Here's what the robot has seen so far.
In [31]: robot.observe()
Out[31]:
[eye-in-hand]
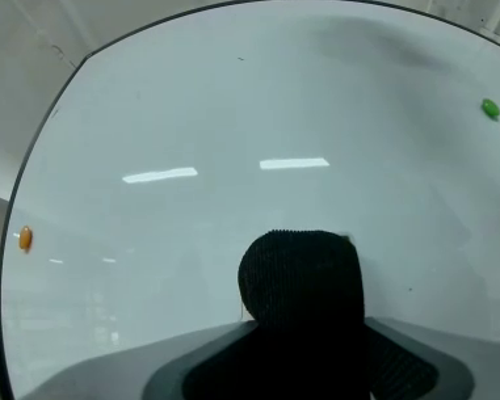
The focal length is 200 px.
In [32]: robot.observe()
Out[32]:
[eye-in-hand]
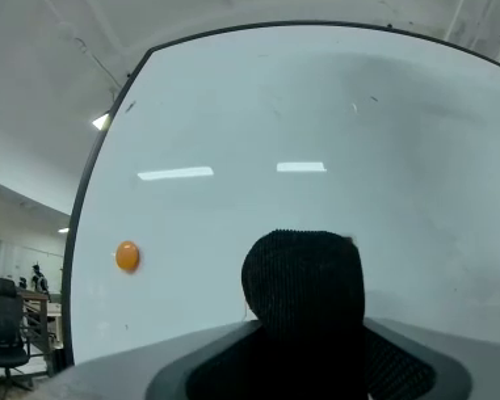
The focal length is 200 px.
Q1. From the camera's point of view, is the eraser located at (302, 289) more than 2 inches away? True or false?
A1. true

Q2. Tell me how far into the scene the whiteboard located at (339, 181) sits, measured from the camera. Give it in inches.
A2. 7.1

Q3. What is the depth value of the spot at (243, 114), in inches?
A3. 9.6

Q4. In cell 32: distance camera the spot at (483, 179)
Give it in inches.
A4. 5.4

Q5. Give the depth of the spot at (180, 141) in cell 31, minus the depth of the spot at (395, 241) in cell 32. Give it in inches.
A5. 1.5

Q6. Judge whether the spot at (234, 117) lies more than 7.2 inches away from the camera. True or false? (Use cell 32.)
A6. true

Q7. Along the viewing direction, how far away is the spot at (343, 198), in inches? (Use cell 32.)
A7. 6.8

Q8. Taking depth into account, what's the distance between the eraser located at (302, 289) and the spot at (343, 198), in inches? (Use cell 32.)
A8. 4.8

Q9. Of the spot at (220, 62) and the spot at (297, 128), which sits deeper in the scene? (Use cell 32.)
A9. spot at (220, 62)

